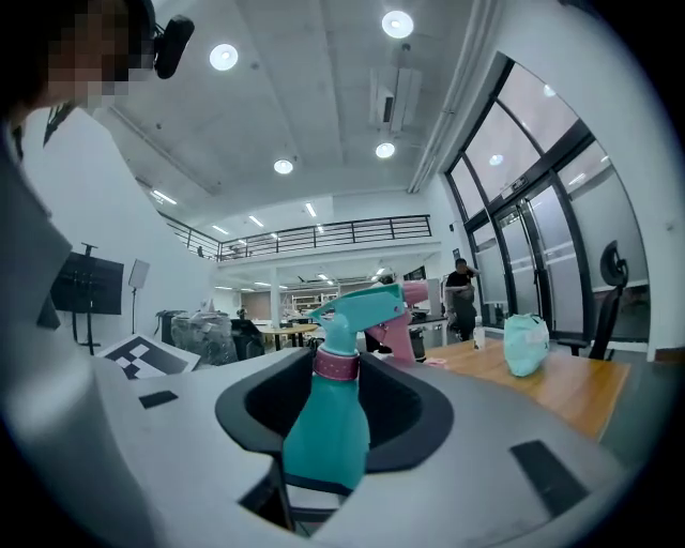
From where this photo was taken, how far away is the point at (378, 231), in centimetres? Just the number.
460.7
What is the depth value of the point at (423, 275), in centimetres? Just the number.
490.7
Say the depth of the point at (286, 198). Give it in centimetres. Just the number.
433.6
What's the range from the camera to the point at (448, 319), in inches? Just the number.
78.9
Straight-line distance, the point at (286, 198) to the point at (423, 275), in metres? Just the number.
4.860
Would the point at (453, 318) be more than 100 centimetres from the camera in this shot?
Yep
